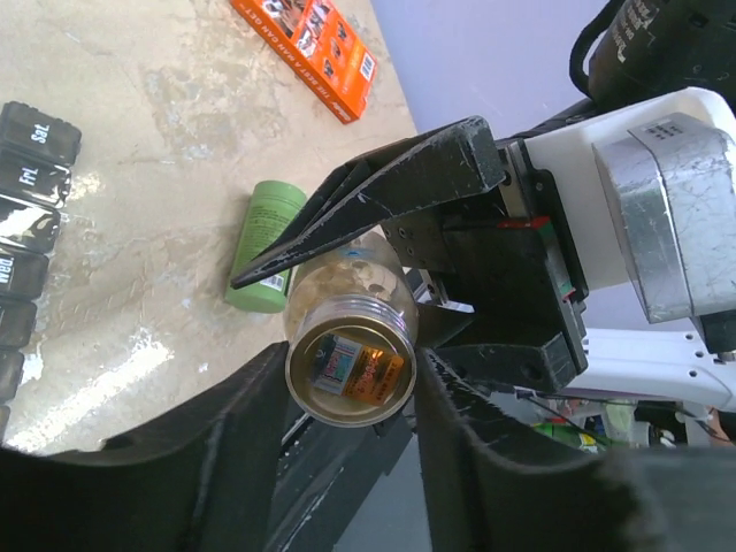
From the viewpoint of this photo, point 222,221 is 39 cm away.
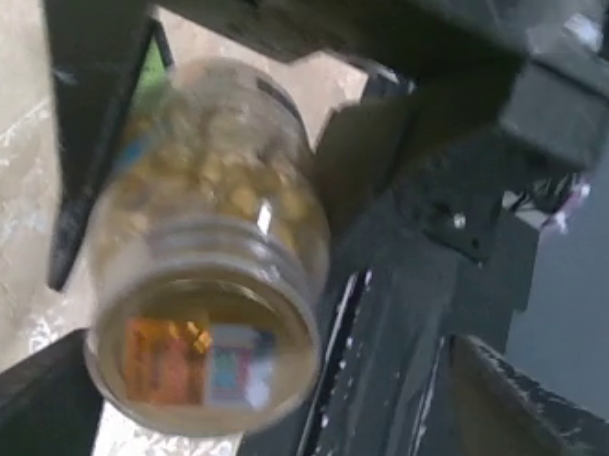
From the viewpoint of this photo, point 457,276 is 46 cm away.
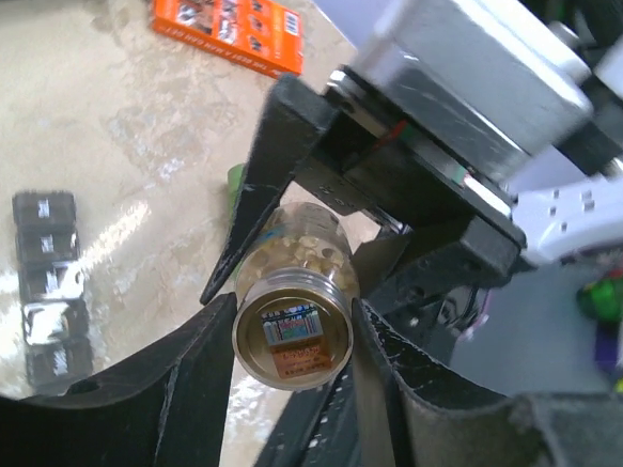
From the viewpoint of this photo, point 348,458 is 40 cm away.
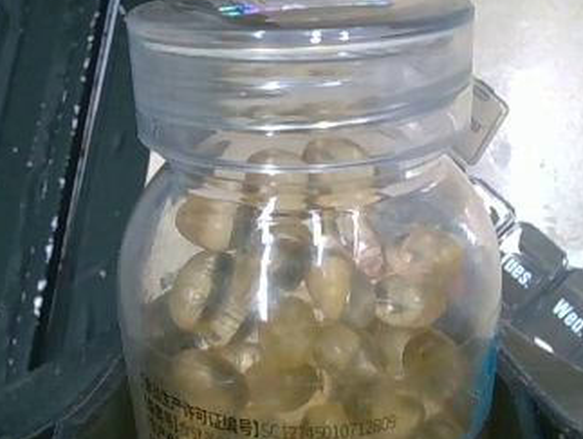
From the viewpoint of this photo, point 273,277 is 8 cm away.
